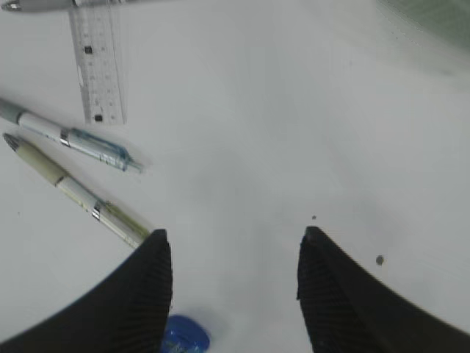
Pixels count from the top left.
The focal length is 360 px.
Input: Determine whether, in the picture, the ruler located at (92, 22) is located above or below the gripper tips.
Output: Above.
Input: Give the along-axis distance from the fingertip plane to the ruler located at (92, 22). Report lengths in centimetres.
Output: Around 17.7 centimetres.
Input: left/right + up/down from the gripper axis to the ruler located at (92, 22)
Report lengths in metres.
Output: Left: 0.096 metres, then up: 0.057 metres.
